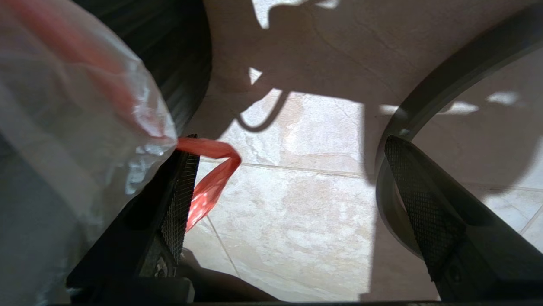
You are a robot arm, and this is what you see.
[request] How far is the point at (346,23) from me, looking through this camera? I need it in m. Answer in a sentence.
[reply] From the lens, the point at (346,23) is about 0.156m away.
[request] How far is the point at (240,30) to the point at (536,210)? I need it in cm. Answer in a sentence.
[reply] In the real scene, the point at (240,30) and the point at (536,210) are separated by 25.5cm, point to point.
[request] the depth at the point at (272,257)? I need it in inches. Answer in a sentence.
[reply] The camera sees the point at (272,257) at a depth of 15.2in.
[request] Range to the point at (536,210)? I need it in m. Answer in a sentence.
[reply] Relative to the camera, the point at (536,210) sits at a depth of 0.209m.
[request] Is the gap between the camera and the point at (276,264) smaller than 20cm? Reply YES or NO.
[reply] NO
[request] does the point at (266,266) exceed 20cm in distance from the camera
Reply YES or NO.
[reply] YES
